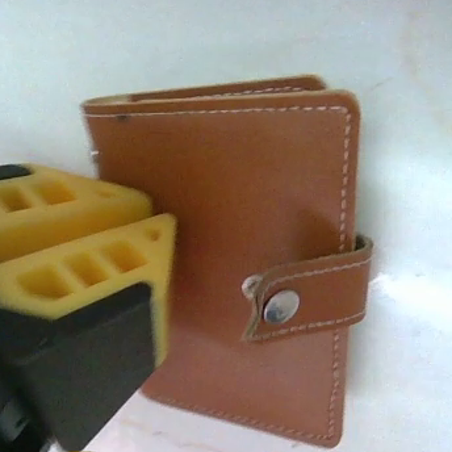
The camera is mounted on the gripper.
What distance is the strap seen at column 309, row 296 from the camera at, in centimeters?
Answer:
The camera is 12.9 centimeters from the strap seen at column 309, row 296.
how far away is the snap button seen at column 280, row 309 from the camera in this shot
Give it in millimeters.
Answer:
It's 128 millimeters away.
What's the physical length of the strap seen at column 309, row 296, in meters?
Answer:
0.033 meters.
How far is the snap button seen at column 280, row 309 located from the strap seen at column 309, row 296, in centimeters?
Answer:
Approximately 0.8 centimeters.
